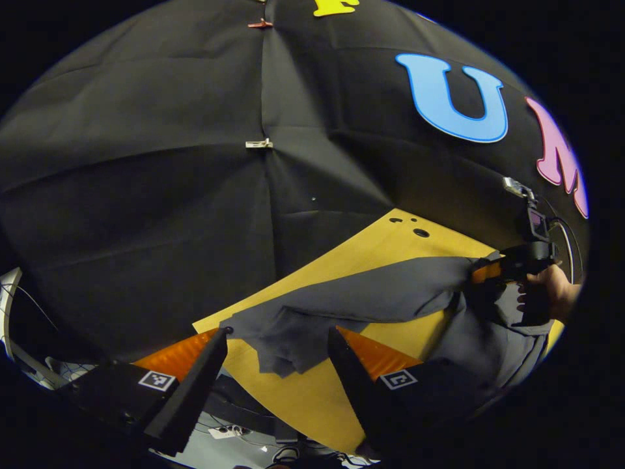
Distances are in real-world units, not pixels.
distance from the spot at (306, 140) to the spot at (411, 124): 0.373 meters
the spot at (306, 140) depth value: 0.678 meters
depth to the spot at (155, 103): 0.332 meters
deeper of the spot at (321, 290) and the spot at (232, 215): the spot at (232, 215)
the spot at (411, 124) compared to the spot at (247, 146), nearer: the spot at (411, 124)
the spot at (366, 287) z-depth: 0.358 meters
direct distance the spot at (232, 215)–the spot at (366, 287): 0.489 meters
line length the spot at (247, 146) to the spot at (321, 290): 0.546 meters
